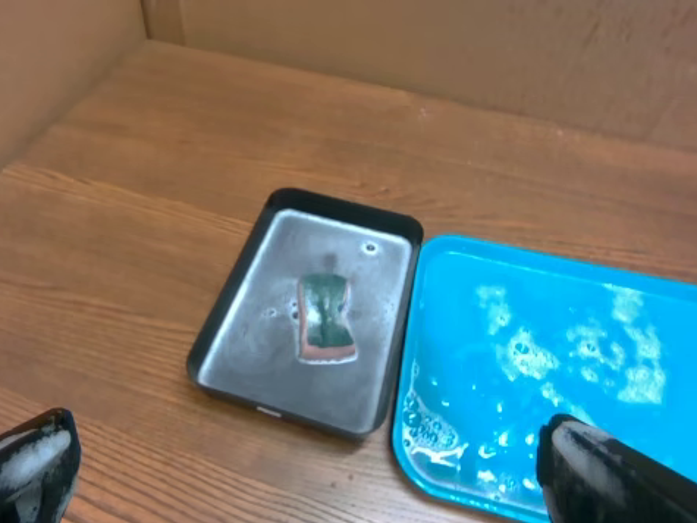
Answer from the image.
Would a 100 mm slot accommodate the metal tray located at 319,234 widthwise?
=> Nope.
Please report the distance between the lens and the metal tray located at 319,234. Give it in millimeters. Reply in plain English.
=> About 577 mm.
